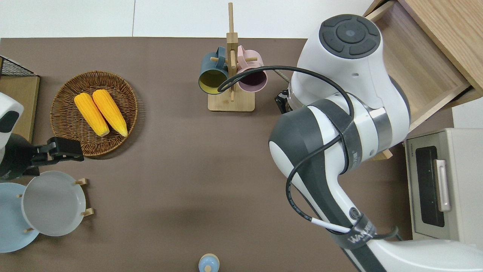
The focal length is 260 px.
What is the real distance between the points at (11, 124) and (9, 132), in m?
0.01
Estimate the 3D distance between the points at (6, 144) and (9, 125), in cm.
3.8
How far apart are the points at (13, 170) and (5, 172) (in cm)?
1.1
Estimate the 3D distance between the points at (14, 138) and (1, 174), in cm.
5.2
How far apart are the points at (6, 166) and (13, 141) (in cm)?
3.6
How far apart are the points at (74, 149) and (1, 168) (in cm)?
11.6
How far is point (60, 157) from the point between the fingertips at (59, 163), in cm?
7.5
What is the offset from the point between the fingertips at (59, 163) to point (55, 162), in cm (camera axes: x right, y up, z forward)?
4.1, 0.9, -6.7
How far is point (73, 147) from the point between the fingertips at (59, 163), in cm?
8.4
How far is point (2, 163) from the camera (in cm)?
36.2
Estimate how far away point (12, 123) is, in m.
0.35
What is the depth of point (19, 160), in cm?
38.4
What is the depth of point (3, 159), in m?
0.36
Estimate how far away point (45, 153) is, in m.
0.43
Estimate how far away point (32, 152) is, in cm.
40.8
